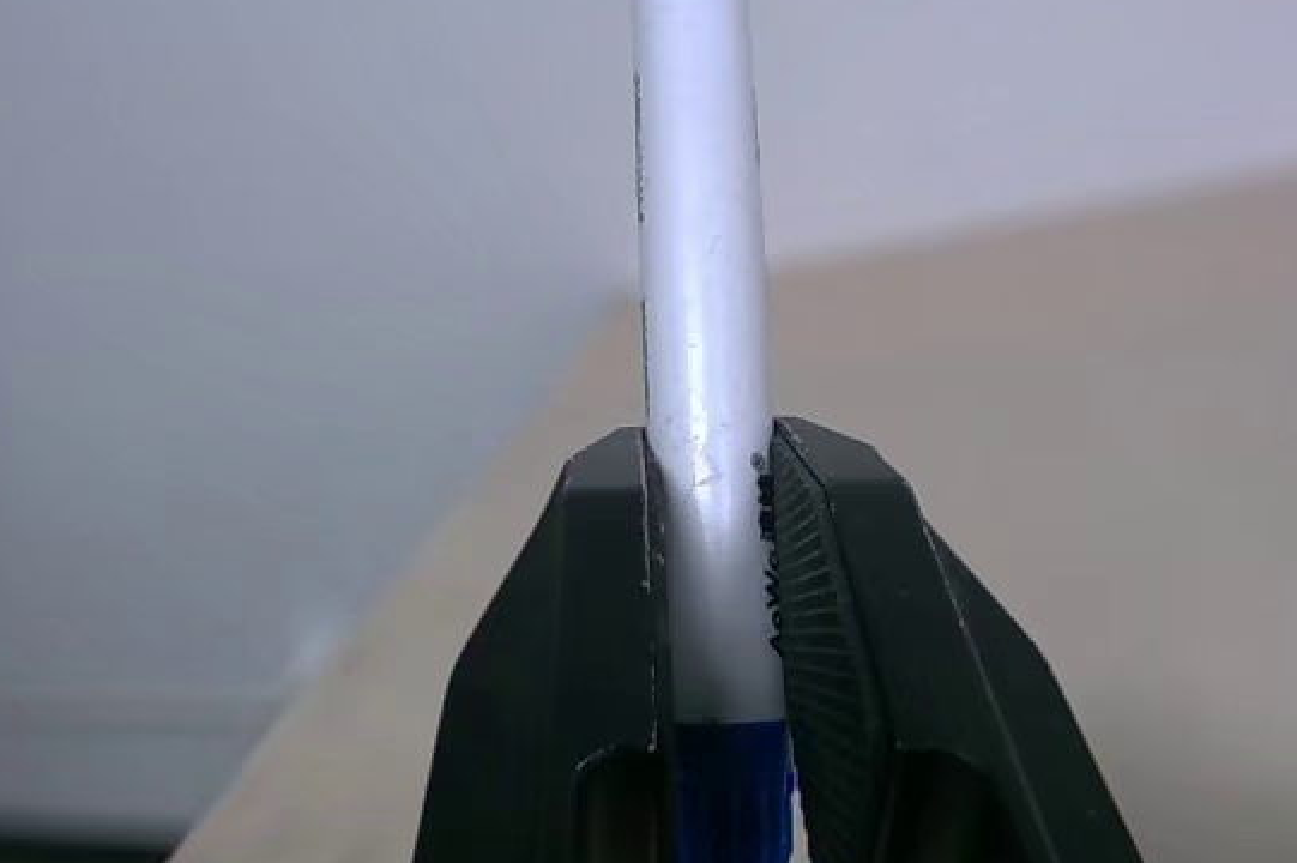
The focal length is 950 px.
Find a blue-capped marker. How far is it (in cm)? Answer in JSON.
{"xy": [698, 140], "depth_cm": 10.3}
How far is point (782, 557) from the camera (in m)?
0.08
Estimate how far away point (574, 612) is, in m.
0.07
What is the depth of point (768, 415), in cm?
9.7
